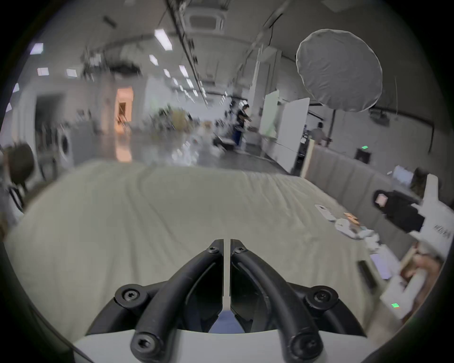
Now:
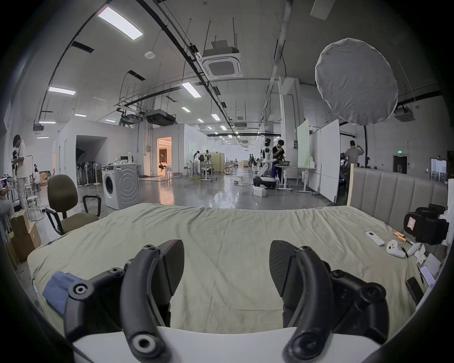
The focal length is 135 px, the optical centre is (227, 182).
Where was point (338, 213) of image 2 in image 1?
[290, 182]
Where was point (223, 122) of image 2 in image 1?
[191, 78]
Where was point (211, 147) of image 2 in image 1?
[174, 103]
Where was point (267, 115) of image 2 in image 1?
[238, 78]
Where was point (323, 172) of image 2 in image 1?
[283, 143]
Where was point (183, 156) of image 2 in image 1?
[143, 110]
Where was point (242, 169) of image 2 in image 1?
[203, 128]
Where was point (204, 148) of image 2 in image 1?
[166, 103]
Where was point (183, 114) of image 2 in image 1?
[150, 65]
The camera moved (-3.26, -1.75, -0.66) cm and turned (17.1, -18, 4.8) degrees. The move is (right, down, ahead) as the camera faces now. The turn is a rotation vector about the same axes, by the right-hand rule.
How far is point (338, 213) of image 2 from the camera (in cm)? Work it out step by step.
In image 1: (290, 182)
Lens distortion: too large to triangulate
Estimated depth: about 76.8 cm
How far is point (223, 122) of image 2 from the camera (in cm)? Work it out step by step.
In image 1: (191, 78)
Lens distortion: too large to triangulate
Estimated depth: about 735.1 cm
